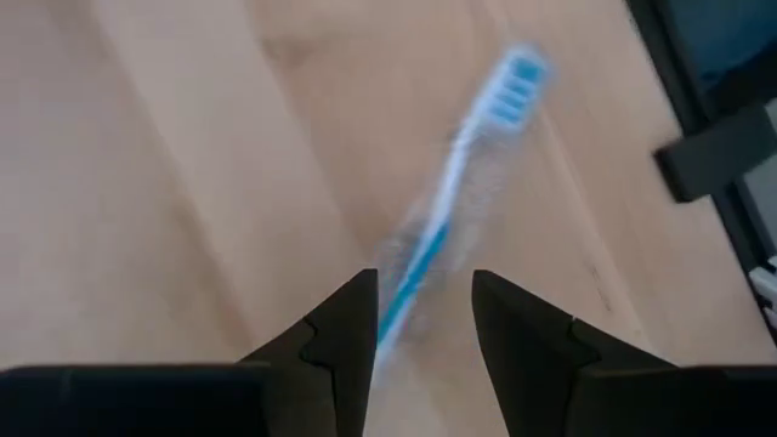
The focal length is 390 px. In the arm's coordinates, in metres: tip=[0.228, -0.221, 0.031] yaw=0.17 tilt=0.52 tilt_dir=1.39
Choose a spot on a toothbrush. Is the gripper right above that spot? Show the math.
Toothbrush: at (505, 102)
Where the gripper would land: (400, 286)
Offset right in the image: about 0.043 m
Offset up in the image: about 0.072 m
Image right, in the arm's axes = (cos(yaw), sin(yaw)) = (cos(0.17), sin(0.17)) = (0.986, 0.169)
Image up, in the arm's axes = (-sin(yaw), cos(yaw)) = (-0.169, 0.986)
Move = offset right * image right + offset up * image up = 0.043 * (0.986, 0.169) + 0.072 * (-0.169, 0.986) = (0.030, 0.078) m
Goal = tip + move = (0.228, -0.221) + (0.030, 0.078) = (0.258, -0.143) m
Length of the move = sqrt(0.030^2 + 0.078^2) = 0.084 m
Lined up (within 0.02 m)? 0.084 >= 0.02, so no
